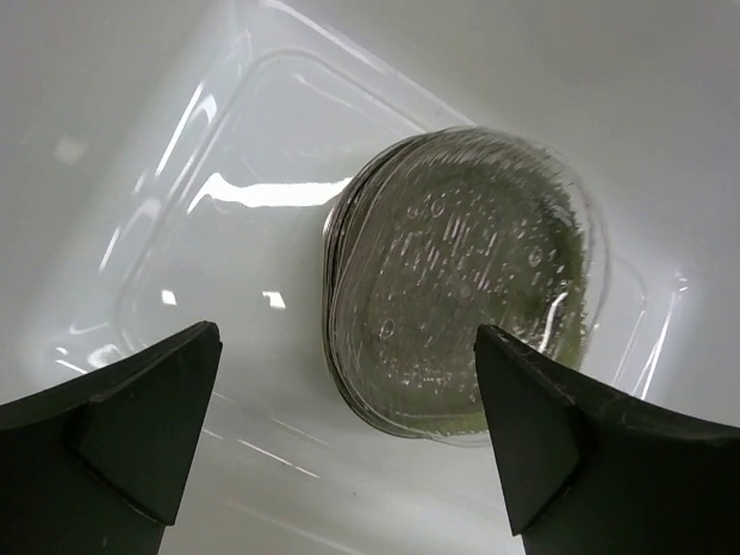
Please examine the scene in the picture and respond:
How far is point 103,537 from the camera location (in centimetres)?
8.4

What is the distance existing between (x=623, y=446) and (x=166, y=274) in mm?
239

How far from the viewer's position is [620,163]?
332 millimetres

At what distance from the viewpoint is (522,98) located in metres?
0.31

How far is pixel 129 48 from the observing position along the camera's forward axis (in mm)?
240

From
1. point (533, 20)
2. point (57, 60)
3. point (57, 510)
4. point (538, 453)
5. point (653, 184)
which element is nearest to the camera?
point (57, 510)

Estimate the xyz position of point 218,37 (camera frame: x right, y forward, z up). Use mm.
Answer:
(-82, 252, 130)

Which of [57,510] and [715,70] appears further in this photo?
[715,70]

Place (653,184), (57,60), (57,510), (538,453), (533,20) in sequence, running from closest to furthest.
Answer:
(57,510) → (538,453) → (57,60) → (533,20) → (653,184)

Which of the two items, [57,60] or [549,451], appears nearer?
[549,451]

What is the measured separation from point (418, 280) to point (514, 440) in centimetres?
12.6

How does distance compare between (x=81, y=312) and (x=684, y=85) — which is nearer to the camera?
(x=81, y=312)

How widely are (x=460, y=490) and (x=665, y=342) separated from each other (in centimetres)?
18.4

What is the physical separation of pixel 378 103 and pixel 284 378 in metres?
0.17

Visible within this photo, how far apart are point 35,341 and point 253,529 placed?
0.16m

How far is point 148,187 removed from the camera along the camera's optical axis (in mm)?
247

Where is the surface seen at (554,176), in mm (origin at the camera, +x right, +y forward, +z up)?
(98, 248, 53)

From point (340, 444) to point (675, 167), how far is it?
1.019 ft

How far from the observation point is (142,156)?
24.3 centimetres

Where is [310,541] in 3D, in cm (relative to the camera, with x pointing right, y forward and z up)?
(-3.5, 27.3, -15.6)

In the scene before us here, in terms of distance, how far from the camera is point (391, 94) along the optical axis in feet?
0.93

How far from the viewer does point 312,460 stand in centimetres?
27.2

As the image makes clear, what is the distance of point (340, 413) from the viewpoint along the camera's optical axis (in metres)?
0.28
